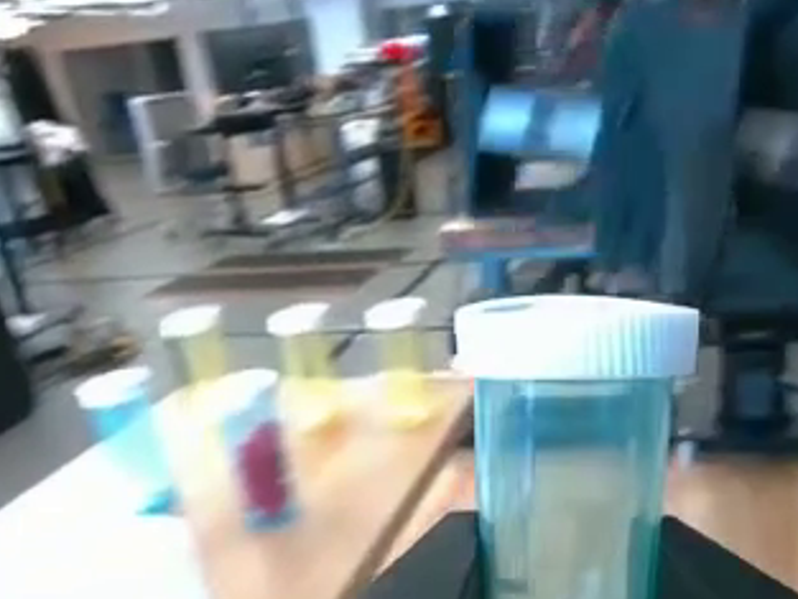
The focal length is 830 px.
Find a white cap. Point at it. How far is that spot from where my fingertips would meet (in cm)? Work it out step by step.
Where the fingertips would meet: at (576, 556), depth ~ 11.0 cm
White cap: at (559, 337), depth ~ 8.5 cm
Forward = object depth - fingertip depth = 8.5 - 11.0 = -2.5 cm
Right of the fingertips ~ -0.4 cm
Down from the fingertips ~ -2.7 cm
Distance = sqrt(forward**2 + right**2 + down**2) = sqrt((-2.5)**2 + (-0.4)**2 + (-2.7)**2) = 3.7 cm
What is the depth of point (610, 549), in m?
0.093
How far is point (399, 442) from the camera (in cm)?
40.7
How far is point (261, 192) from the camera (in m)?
5.628
